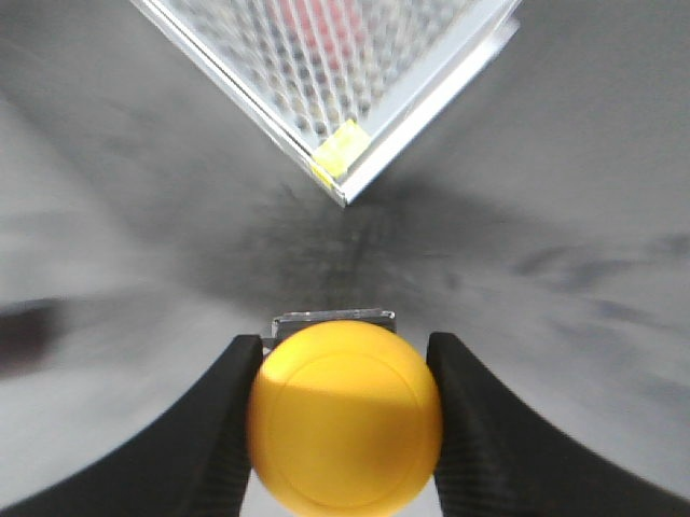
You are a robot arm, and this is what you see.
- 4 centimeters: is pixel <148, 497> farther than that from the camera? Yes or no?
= Yes.
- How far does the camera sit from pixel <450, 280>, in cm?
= 24.5
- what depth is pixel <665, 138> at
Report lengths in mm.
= 256
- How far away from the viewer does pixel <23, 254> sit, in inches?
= 9.7
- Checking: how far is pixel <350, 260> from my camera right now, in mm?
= 246
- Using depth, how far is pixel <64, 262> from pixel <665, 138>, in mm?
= 286
